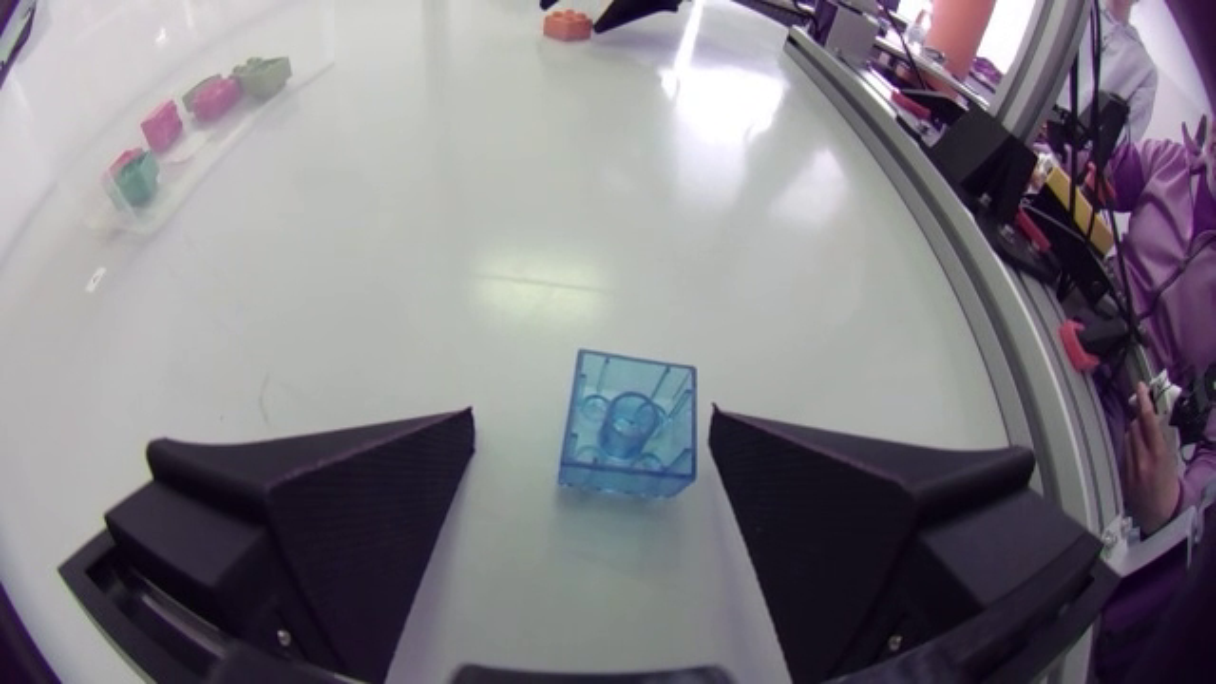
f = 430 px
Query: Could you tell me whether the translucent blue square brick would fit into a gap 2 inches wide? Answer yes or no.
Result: Yes.
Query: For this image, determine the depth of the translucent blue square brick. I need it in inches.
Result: 4 inches from the camera.
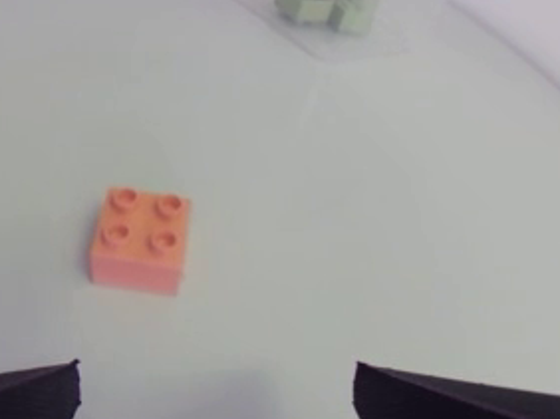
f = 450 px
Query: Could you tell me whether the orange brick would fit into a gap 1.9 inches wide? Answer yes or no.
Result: Yes.
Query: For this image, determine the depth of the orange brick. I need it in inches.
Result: 6 inches from the camera.
